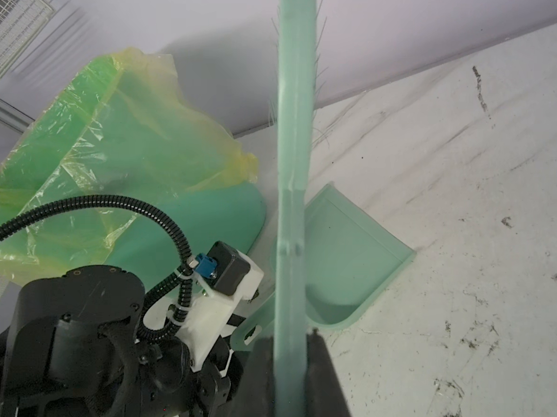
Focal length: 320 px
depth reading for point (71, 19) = 0.471 meters
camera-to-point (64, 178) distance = 0.272 meters
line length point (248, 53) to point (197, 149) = 0.220 meters
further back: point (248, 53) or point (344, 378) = Point (248, 53)
